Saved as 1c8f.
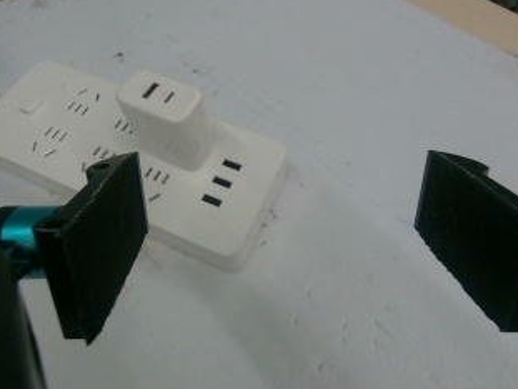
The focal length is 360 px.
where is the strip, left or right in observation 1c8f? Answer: Left.
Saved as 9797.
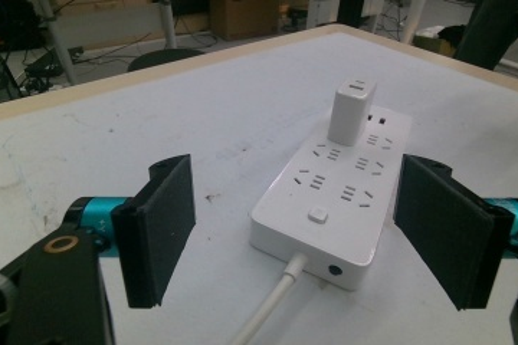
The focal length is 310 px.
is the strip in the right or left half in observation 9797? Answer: Right.
